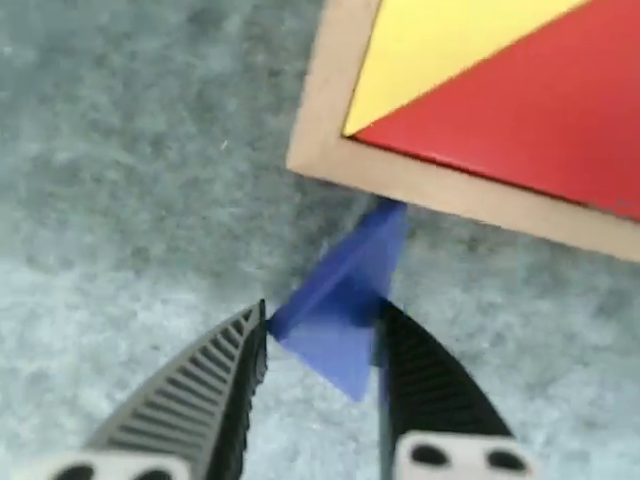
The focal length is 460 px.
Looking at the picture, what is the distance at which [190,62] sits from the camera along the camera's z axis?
10.8 cm

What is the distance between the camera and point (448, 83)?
0.329 ft

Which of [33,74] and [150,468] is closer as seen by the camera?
[150,468]

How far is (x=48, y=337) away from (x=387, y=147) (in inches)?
4.52

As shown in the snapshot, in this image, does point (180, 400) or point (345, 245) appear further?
point (345, 245)

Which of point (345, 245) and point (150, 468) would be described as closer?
point (150, 468)

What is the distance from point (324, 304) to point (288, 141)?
0.04m

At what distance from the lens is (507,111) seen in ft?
0.34

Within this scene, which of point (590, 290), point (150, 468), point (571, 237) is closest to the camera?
point (150, 468)

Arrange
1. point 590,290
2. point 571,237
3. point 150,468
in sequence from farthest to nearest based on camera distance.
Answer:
point 590,290 > point 571,237 > point 150,468

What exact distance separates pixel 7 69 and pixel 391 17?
0.09 meters

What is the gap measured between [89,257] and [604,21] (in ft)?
0.45

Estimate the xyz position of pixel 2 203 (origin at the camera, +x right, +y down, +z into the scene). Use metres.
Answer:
(-0.082, -0.009, 0.119)

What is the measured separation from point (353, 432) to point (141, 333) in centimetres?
8.1

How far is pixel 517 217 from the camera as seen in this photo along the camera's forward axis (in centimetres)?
11.4

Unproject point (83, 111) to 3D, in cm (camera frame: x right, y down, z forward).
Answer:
(-5.6, -3.1, 11.1)

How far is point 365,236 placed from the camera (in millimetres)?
116

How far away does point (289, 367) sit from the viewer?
0.488 ft

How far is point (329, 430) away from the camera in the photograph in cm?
16.2

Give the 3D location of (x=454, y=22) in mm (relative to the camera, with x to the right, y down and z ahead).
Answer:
(28, -45, 96)

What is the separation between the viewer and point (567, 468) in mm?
179

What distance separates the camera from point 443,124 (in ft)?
0.34

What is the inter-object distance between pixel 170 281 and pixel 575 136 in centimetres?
11.1
